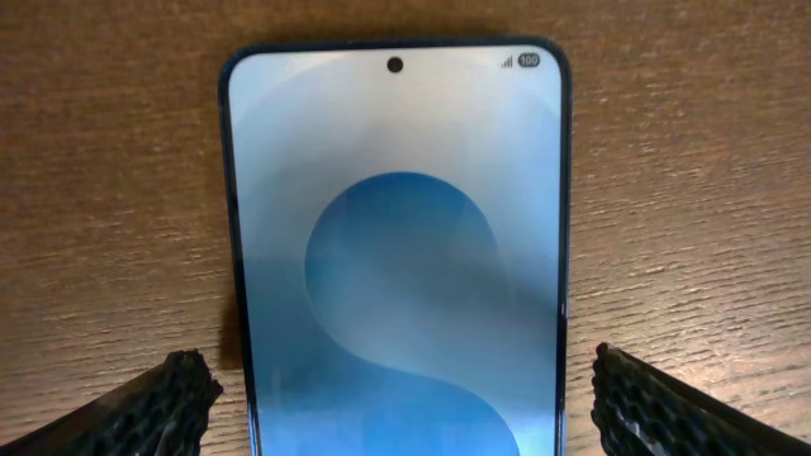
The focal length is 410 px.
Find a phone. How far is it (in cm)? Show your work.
Location: (395, 139)
Opposite edges: (232, 247), (567, 247)
Size in the image = 567 − 232 = 335 px
Real size ≈ 7.6 cm
Depth = focal length × real size / size in the image = 410 × 7.6 / 335 = 9.3 cm
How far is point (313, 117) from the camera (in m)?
0.089
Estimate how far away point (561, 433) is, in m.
0.103
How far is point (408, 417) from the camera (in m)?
0.099
